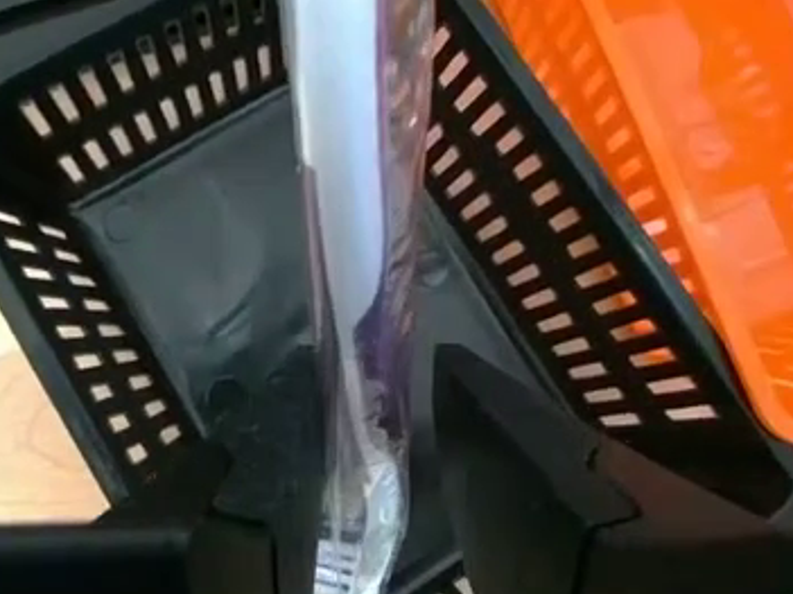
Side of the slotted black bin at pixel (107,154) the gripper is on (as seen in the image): right
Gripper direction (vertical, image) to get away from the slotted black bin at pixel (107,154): down.
